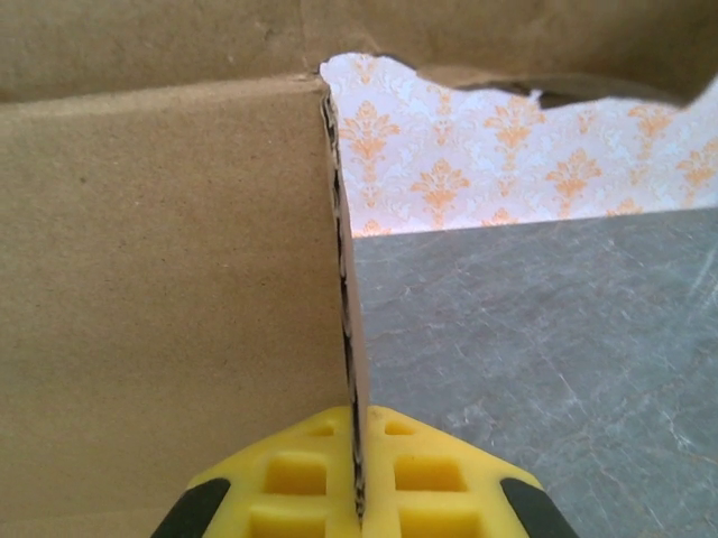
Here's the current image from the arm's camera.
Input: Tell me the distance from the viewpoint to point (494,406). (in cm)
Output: 28.4
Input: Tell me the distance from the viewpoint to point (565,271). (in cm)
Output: 39.0
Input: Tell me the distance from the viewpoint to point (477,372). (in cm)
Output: 30.6
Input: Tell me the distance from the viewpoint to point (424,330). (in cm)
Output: 34.1
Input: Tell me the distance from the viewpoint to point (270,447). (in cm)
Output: 7.3
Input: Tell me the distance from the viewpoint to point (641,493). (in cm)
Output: 23.7
